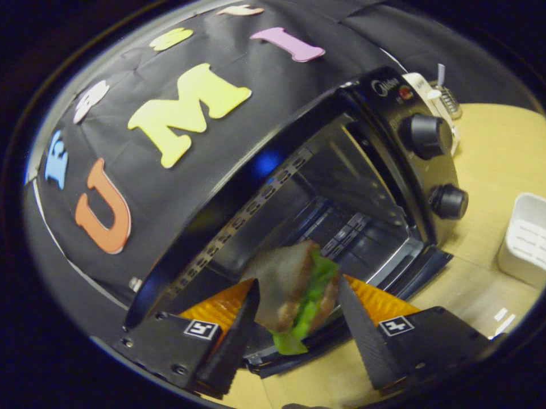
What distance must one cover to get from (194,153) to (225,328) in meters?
0.490

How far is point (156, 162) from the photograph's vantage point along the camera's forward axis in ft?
1.453

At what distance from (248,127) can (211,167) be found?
0.522 feet

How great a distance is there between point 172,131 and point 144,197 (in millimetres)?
232

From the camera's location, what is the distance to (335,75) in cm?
44.1

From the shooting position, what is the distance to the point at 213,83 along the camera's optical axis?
1.377ft

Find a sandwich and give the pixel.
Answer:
[296,292]

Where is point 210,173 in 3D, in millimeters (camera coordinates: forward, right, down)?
(470, -169, -95)

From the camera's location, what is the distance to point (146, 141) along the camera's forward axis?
0.428 meters

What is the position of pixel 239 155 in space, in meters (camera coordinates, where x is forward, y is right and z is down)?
(0.469, -0.090, -0.147)

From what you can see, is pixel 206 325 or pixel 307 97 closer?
pixel 206 325

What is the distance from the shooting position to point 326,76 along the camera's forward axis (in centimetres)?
44.0

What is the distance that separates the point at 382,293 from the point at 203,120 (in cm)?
56.0

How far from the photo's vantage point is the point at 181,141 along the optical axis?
0.448 metres

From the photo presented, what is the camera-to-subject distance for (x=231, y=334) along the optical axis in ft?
0.215

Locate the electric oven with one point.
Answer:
[322,187]

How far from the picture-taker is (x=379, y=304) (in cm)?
8.2
